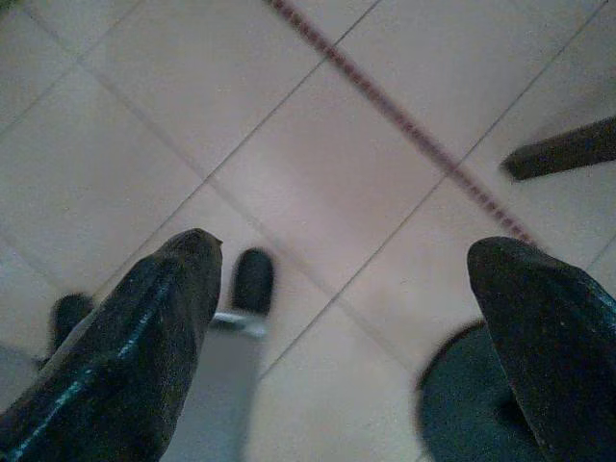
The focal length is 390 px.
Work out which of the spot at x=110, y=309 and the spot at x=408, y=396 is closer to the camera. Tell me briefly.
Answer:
the spot at x=110, y=309
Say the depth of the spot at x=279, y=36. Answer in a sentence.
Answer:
The camera is 662 mm from the spot at x=279, y=36.
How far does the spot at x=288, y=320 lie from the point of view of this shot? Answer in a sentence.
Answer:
I'd say 648 mm.
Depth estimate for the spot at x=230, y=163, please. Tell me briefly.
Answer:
Approximately 654 mm.
